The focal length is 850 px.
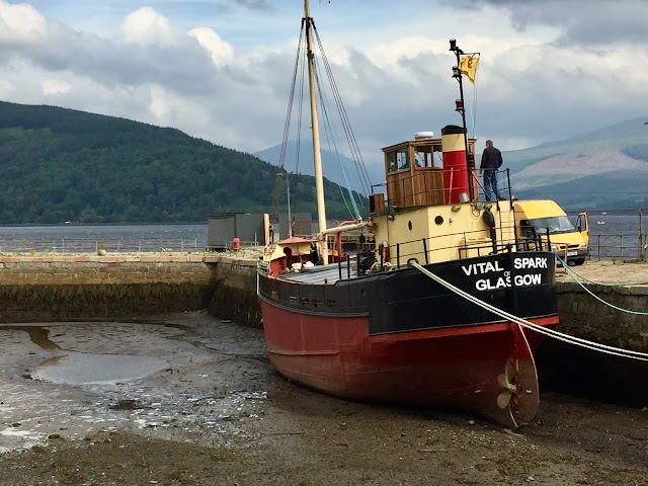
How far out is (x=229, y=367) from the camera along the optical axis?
24.4 metres

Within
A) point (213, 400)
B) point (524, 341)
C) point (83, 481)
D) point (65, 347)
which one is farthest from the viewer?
point (65, 347)

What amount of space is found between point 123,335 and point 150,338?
1526 millimetres

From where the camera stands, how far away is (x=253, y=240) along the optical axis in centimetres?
4650

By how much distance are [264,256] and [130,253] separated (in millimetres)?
13881

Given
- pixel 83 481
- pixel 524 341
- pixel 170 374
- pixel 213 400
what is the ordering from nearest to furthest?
1. pixel 83 481
2. pixel 524 341
3. pixel 213 400
4. pixel 170 374

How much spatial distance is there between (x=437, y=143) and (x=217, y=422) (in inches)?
313

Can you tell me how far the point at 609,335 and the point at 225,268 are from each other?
21.2m

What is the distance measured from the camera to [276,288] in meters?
22.4

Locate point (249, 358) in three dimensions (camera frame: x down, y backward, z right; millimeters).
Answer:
(3530, -25906, -2266)

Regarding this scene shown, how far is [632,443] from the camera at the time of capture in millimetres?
15023

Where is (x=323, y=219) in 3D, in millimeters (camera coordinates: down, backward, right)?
(-724, -25906, -15)

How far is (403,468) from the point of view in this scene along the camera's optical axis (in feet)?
46.4

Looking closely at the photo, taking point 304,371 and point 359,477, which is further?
point 304,371

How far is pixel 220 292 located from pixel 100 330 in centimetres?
539

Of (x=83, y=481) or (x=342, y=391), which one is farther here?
(x=342, y=391)

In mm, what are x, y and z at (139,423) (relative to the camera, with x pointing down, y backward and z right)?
(3770, -17750, -3855)

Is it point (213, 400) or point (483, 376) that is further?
point (213, 400)

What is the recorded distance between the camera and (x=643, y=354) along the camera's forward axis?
14812mm

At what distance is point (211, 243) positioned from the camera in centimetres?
4622

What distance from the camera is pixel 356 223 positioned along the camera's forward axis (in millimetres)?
23266

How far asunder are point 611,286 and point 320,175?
407 inches

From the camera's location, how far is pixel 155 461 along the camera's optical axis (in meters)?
14.8
